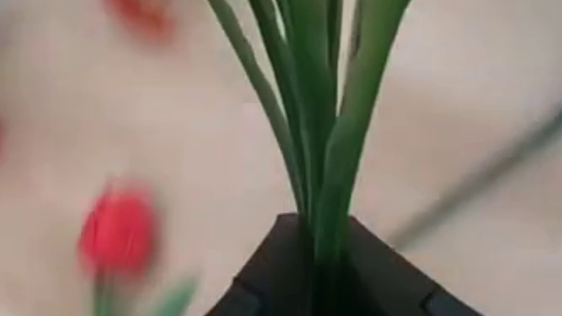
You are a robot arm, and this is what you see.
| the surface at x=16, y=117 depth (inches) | 12.7 |
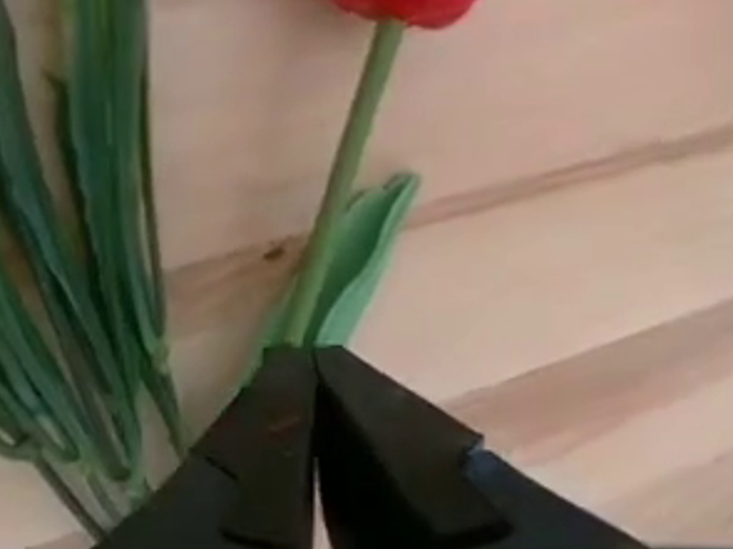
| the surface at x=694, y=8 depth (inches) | 7.8 |
